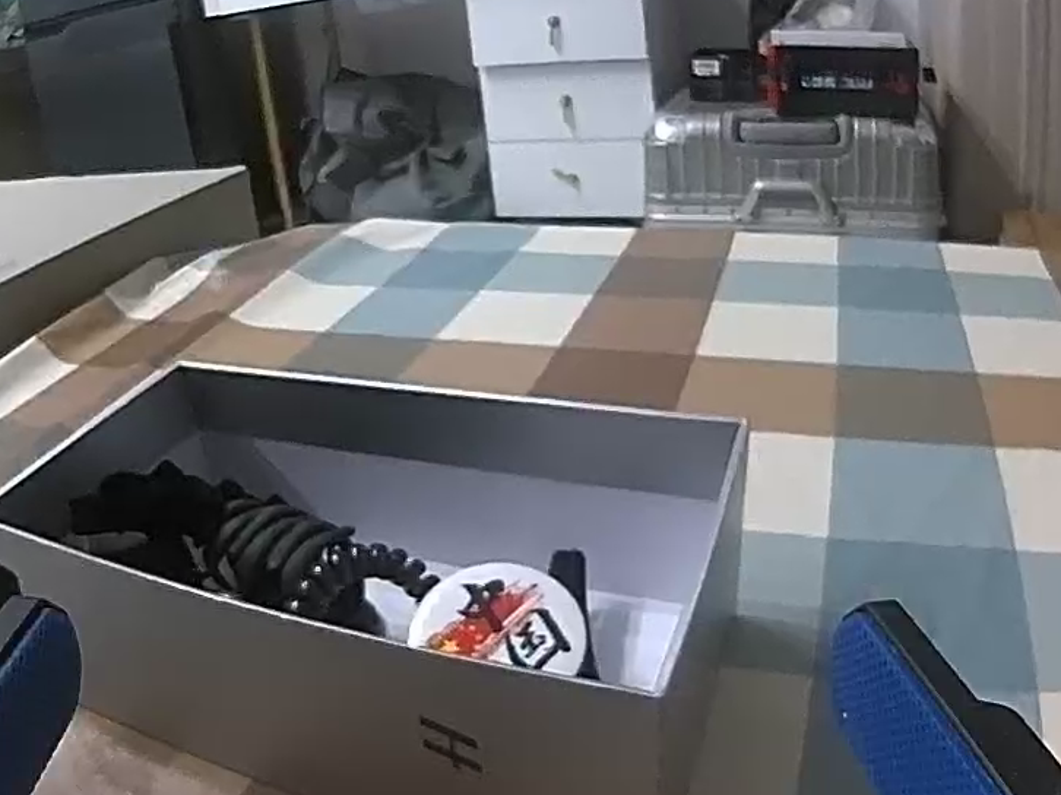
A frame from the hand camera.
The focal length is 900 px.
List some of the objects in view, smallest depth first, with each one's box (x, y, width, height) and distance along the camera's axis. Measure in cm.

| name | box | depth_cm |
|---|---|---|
| white round tape roll | [408, 563, 179, 114] | 21.3 |
| black coiled cable | [70, 462, 367, 171] | 22.2 |
| cardboard box | [763, 28, 158, 98] | 124.0 |
| silver suitcase | [646, 94, 297, 146] | 134.7 |

